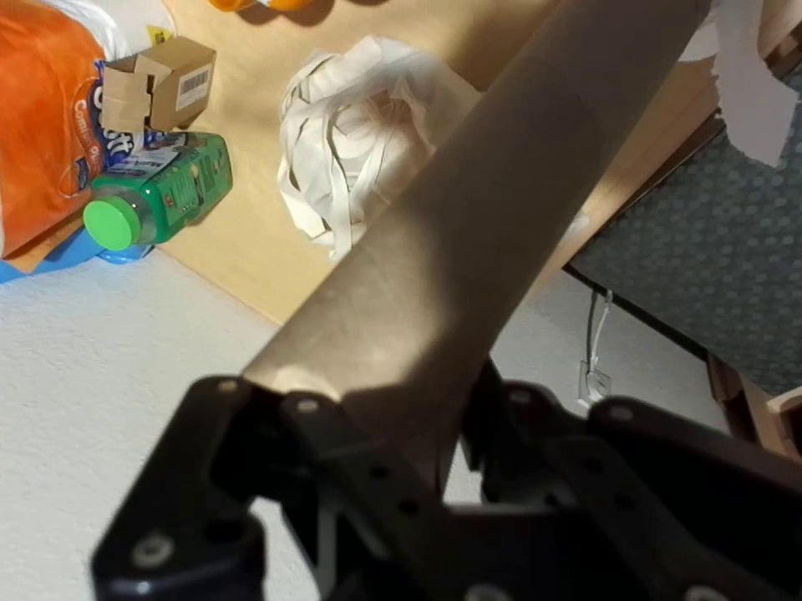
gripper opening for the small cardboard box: 9.2 cm
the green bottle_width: 10.4 cm
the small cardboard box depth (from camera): 64.4 cm
